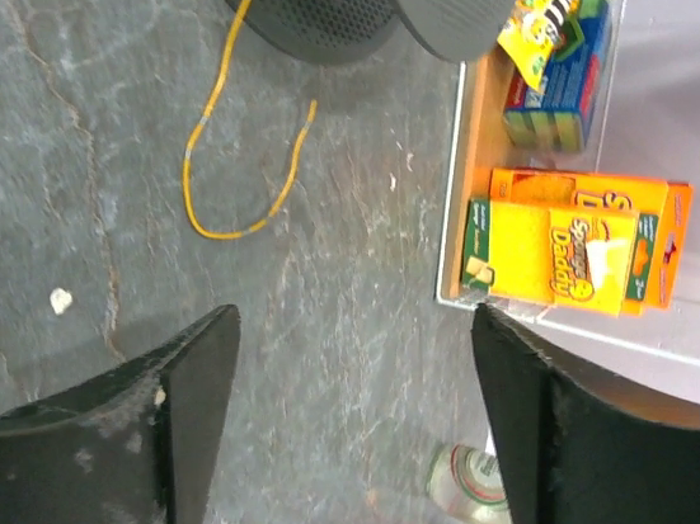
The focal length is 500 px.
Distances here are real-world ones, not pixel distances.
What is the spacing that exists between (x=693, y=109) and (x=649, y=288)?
0.274m

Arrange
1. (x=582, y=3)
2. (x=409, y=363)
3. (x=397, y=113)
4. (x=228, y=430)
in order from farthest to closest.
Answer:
1. (x=582, y=3)
2. (x=409, y=363)
3. (x=397, y=113)
4. (x=228, y=430)

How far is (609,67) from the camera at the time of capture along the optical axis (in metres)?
0.473

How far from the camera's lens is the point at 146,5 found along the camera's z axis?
151 mm

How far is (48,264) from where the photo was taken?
0.141 meters

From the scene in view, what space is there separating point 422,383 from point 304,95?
272mm

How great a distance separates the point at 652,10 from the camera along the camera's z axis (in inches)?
20.96

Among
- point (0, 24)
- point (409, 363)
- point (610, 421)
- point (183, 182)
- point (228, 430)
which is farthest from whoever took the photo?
point (409, 363)

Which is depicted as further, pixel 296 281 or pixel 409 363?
pixel 409 363

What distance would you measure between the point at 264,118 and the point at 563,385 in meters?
0.158

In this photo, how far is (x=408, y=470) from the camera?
423 mm

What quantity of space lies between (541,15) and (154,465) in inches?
15.87

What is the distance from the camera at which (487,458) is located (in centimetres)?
46.2

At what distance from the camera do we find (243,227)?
0.204 meters

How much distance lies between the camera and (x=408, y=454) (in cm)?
41.6

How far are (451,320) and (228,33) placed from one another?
0.330 metres

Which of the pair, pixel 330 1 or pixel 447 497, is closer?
pixel 330 1

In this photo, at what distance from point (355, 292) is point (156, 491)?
20.4cm

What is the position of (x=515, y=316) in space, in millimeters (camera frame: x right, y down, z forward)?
(123, 41, 366)

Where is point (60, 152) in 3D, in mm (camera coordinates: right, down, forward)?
(-80, -30, 138)

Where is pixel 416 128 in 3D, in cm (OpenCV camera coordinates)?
(4.3, -8.6, 31.9)

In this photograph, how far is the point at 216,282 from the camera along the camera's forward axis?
196 millimetres
